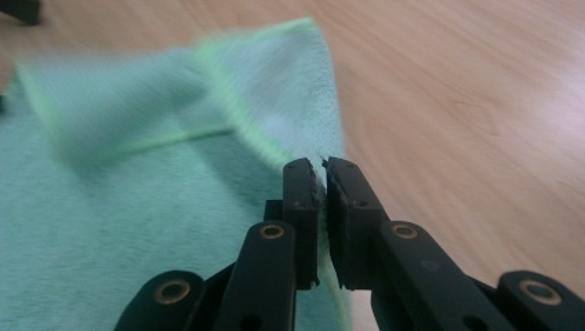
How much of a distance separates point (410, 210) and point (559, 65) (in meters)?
0.15

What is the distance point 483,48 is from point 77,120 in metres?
0.25

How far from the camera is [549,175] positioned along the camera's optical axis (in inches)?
6.26

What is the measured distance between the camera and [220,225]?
0.457 feet

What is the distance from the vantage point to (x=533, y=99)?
0.18m

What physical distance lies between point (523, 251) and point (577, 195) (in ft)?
0.15

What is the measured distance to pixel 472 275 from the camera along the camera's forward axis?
0.14 metres

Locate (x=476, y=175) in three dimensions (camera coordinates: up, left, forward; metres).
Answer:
(-0.006, -0.099, 0.159)

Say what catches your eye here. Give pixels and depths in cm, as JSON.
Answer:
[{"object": "green cloth", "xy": [138, 228], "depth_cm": 14.2}]

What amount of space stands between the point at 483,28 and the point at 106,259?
10.62 inches

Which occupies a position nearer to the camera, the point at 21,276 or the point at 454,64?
the point at 21,276

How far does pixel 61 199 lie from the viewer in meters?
0.15

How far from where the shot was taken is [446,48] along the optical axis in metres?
0.20

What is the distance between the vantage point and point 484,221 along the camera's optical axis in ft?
0.49

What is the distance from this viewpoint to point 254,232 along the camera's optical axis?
71mm

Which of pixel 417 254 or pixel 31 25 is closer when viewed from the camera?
pixel 417 254

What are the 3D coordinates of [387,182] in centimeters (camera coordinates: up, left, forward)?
(-0.9, -5.0, 15.8)

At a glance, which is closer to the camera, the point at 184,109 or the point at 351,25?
the point at 184,109
